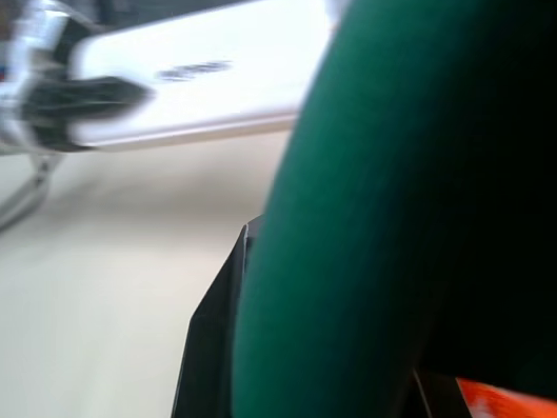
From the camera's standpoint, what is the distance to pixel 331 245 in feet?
0.163

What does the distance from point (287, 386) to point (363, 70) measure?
0.039 meters

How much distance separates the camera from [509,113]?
0.049 m

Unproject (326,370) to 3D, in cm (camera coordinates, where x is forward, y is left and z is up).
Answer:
(5.0, -0.6, -1.9)

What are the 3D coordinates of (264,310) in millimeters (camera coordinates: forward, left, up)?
(53, 2, -13)

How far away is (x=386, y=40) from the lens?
4.6 cm

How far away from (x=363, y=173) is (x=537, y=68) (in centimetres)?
2.3

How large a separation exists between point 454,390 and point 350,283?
0.027 metres

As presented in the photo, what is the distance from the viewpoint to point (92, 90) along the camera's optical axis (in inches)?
10.57

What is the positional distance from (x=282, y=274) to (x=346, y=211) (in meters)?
0.011

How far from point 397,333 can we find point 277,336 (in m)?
0.015

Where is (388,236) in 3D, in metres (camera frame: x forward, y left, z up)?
(0.049, -0.013, -0.003)

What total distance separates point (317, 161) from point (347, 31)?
0.016 m

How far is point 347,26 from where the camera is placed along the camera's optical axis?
0.162 ft

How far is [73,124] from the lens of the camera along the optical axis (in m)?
0.276

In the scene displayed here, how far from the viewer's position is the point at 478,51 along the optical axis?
4.6 cm

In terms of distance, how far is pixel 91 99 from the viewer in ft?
0.881

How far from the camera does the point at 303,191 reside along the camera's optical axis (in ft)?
0.169
